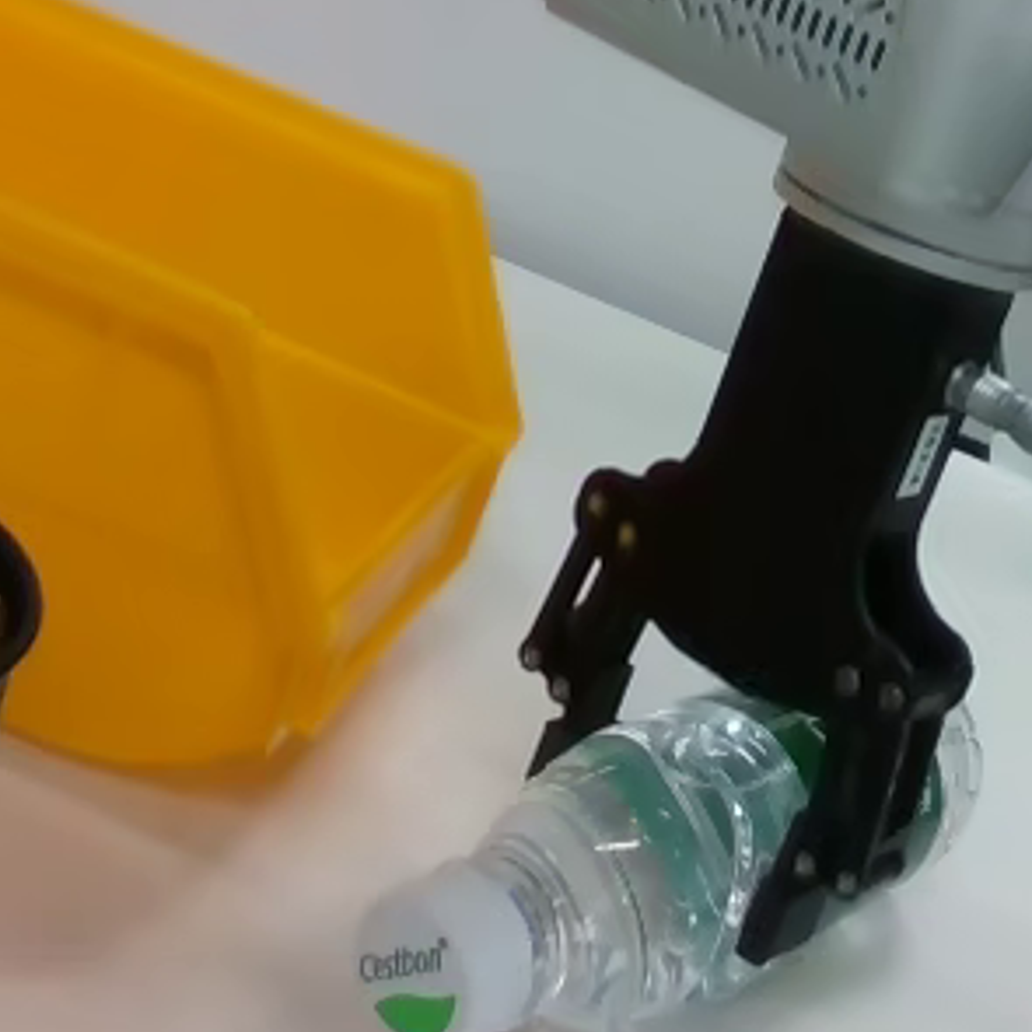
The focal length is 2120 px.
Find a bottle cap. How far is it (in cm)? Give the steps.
Pixel: (446, 953)
Edge pixels: (373, 1002), (528, 920)
Size in pixels = sqrt((528 - 373)^2 + (1002 - 920)^2) = 175 px
Real size ≈ 3.1 cm
Depth = focal length * real size / size in pixels = 2120 * 3.1 / 175 = 37.6 cm
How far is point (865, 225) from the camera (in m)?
0.382
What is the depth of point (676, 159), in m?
0.860
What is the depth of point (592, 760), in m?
0.435
